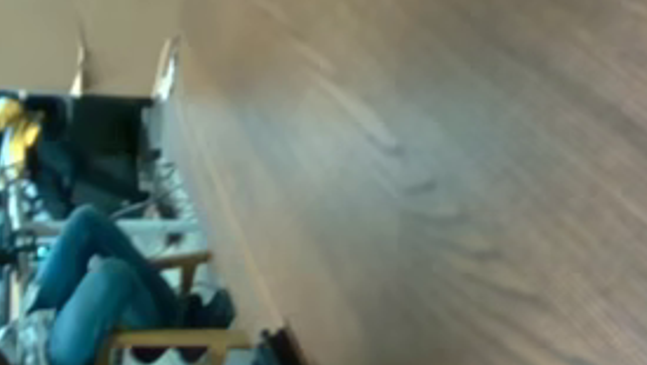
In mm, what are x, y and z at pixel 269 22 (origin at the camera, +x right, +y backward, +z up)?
(-47, -633, 132)

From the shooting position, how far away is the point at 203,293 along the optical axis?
7.655 feet

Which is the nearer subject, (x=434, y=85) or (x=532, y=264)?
(x=532, y=264)

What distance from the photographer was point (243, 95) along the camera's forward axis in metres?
0.68

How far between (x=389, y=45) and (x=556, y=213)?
162 mm

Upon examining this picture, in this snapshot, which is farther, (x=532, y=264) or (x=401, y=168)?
(x=401, y=168)

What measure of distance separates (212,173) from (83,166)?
9.338ft

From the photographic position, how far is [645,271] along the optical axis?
0.32 metres

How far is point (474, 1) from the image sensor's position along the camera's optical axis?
40.5cm

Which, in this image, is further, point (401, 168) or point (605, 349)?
point (401, 168)

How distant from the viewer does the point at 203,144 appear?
0.78 meters

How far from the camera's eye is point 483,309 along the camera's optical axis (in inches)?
15.71

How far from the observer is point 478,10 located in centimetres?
40.3

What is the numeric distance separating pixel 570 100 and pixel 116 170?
329.2 centimetres

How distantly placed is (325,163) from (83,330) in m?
1.51

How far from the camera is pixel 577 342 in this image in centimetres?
34.7

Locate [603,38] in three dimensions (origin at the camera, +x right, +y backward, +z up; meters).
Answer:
(0.109, -0.335, 0.058)

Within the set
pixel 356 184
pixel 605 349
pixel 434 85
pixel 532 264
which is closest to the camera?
pixel 605 349

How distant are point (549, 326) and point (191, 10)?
57.0cm

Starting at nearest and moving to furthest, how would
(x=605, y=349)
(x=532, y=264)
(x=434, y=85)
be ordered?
(x=605, y=349) → (x=532, y=264) → (x=434, y=85)

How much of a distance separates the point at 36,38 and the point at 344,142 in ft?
1.46

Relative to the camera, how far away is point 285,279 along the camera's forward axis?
23.69 inches

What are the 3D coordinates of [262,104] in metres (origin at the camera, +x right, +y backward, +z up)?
(-0.053, -0.641, 0.065)
